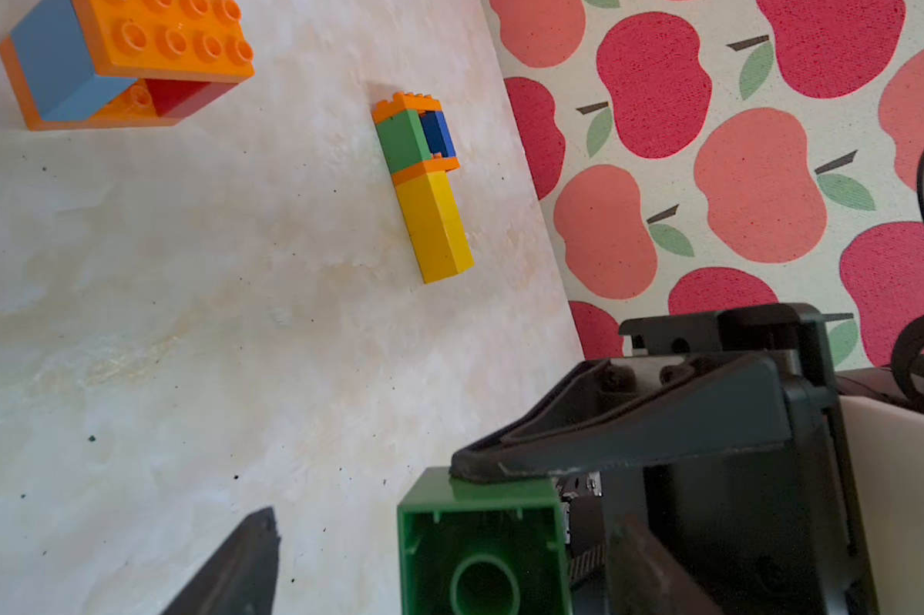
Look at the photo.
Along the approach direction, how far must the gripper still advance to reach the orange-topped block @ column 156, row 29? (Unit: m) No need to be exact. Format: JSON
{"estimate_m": 0.14}
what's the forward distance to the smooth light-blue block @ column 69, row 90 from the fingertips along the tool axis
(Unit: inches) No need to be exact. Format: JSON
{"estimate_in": 5}
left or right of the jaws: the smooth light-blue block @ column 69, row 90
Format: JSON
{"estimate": "left"}
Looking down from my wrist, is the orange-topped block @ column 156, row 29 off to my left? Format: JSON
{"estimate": true}
